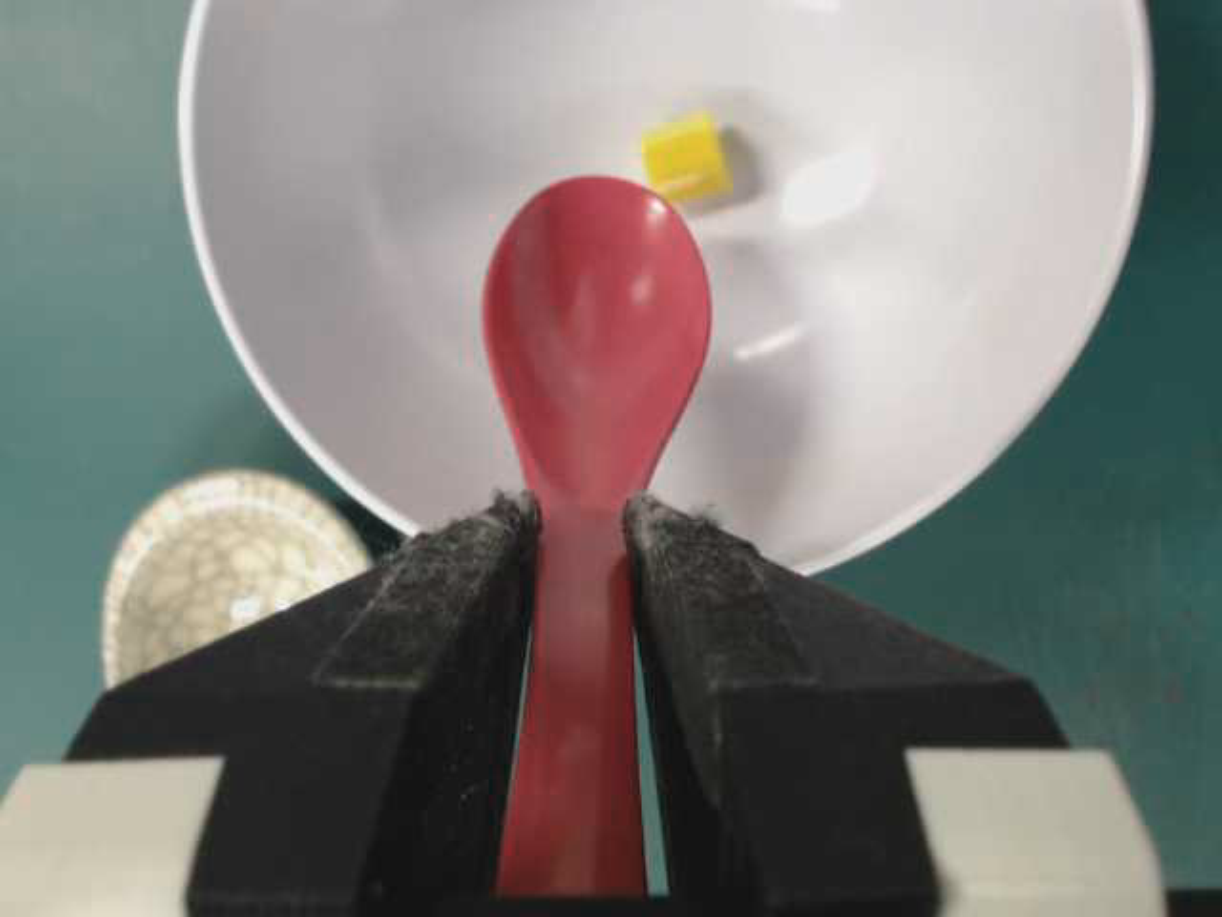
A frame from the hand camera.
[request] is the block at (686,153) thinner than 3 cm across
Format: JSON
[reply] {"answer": true}
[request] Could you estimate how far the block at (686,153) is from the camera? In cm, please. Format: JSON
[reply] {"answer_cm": 23.3}
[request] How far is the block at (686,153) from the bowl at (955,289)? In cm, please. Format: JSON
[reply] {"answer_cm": 5.6}
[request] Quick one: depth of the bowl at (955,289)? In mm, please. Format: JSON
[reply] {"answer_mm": 217}
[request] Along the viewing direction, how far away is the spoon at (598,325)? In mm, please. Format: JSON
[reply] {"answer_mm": 187}
